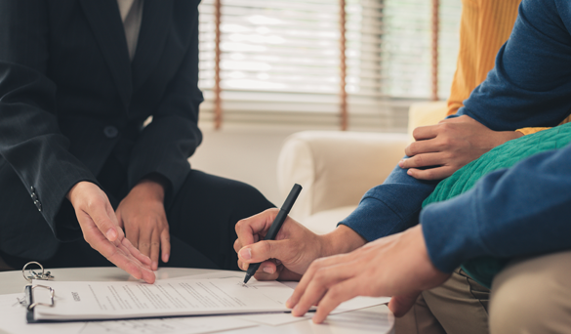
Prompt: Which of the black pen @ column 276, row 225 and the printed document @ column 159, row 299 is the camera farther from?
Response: black pen

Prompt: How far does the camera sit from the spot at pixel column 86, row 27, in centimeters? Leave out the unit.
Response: 107.6

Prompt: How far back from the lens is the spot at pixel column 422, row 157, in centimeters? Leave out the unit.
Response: 96.9

